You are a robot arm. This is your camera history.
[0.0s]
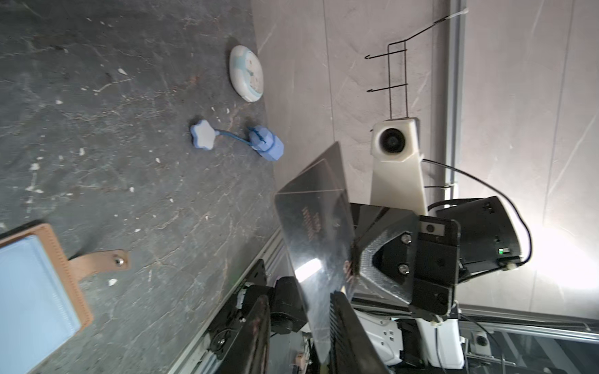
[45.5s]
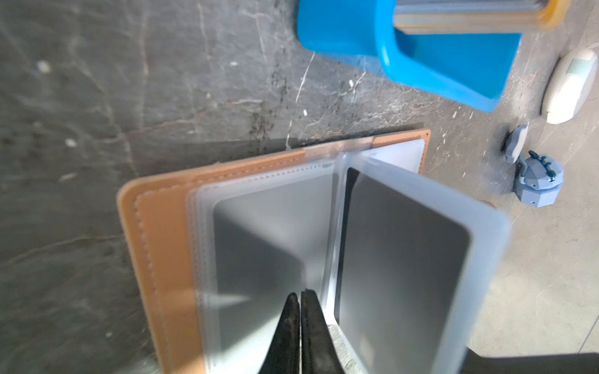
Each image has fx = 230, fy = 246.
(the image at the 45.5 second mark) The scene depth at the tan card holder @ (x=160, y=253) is 2.5 inches.
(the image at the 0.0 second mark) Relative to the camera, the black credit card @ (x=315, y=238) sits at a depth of 3.8 inches.
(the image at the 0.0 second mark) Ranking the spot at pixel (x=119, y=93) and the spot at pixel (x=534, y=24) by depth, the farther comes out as the spot at pixel (x=534, y=24).
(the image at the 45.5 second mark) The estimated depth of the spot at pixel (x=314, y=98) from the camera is 3.5 inches.
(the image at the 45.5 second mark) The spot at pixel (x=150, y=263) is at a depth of 2.5 inches.
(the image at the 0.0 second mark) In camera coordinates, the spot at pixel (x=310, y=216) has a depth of 3.7 inches.
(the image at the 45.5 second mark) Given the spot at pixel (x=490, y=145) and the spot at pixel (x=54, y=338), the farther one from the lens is the spot at pixel (x=490, y=145).
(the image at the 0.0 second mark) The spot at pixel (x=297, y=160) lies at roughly 28.0 inches from the camera.
